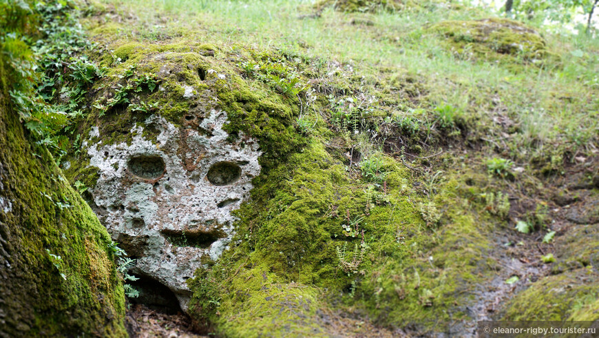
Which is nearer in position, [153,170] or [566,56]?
[153,170]

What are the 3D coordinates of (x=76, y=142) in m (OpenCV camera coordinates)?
(-2.71, -0.32, 4.43)

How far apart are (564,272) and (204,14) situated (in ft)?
24.4

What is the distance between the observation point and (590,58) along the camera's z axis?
22.9 ft

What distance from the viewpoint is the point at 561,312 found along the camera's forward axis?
321 cm

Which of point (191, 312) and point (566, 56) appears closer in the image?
point (191, 312)

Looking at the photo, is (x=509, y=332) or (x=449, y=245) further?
(x=449, y=245)

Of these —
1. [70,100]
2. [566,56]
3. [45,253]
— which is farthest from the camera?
[566,56]

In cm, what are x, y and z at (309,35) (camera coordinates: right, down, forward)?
(20, -267, 729)

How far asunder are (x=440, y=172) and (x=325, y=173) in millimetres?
1565

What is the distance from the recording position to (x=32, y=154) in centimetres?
294

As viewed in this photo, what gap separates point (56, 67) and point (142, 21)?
197 cm

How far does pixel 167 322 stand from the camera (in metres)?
3.95

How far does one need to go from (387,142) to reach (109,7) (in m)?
6.04

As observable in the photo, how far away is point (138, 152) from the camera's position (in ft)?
13.8

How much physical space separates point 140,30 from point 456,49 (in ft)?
21.2

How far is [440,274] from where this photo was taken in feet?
12.5

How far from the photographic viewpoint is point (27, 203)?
8.93ft

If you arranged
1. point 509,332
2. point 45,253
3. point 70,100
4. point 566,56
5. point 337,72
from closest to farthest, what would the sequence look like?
point 45,253
point 509,332
point 70,100
point 337,72
point 566,56

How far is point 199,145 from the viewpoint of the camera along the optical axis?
14.0 ft

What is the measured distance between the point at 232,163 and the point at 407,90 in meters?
3.39

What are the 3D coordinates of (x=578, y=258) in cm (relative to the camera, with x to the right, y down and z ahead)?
(280, 90, 366)

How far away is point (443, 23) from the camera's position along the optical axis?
8.98 m
